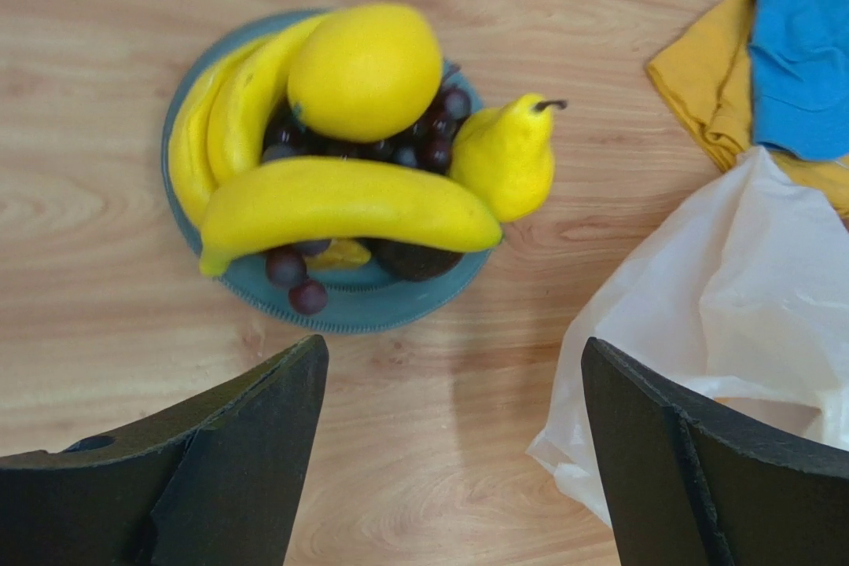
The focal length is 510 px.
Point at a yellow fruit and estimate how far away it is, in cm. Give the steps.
Location: (367, 65)
Edges: (290, 72), (441, 72)
Apparent span = 441 - 290 = 151 px
Physical span ≈ 7.7 cm
Depth = focal length × physical span / apparent span = 510 × 7.7 / 151 = 26.0 cm
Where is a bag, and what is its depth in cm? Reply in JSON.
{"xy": [748, 303], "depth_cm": 32.3}
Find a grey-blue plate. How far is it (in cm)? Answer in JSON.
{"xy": [374, 301], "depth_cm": 32.9}
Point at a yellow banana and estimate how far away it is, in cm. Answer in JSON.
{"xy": [248, 99], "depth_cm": 25.9}
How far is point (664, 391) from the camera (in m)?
0.10
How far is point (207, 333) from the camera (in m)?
0.31
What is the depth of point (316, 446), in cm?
31.8
